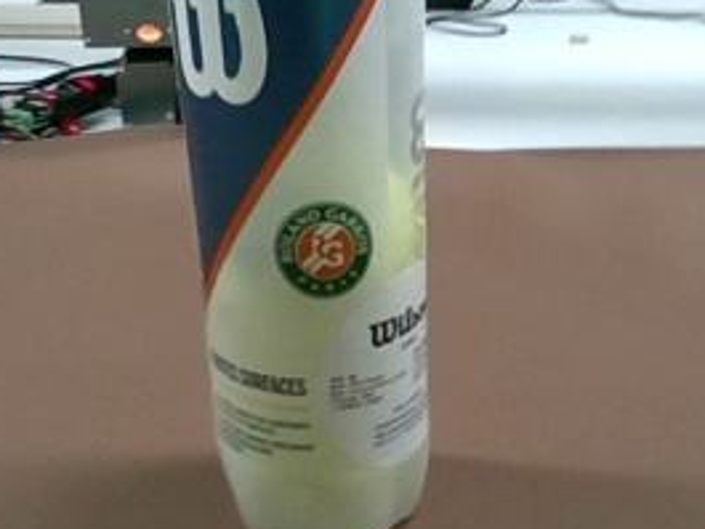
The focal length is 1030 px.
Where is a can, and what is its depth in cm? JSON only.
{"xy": [307, 219], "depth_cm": 29.3}
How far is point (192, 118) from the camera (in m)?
0.298
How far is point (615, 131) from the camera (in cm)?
78.2
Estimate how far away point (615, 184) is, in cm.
65.7
